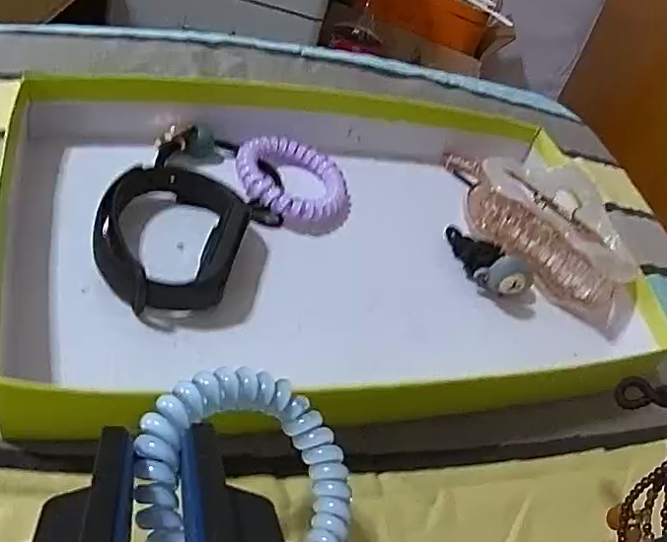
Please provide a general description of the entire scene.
A shallow box with a white interior and yellow-green edges holds a black wristband, a purple coiled hair tie and several other small accessories. In the foreground, a gripper with dark jaws holds a light blue coiled band. Some further items, including a beaded object, lie outside the box at the right edge of the view.

How far is the spot at pixel (508, 170) away from the tray at (377, 307), in mm?
105

For this image, is the camera closer to the tray at (377, 307) or not, when compared with the spot at pixel (596, 117)? True or false?
true

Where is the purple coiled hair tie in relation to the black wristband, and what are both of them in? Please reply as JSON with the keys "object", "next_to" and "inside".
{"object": "purple coiled hair tie", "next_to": "black wristband", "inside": "shallow box"}

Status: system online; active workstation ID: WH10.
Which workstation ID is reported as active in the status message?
The active workstation ID is WH10.

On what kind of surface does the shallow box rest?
The box rests on a surface covered with a striped cloth that includes yellow and grey areas.

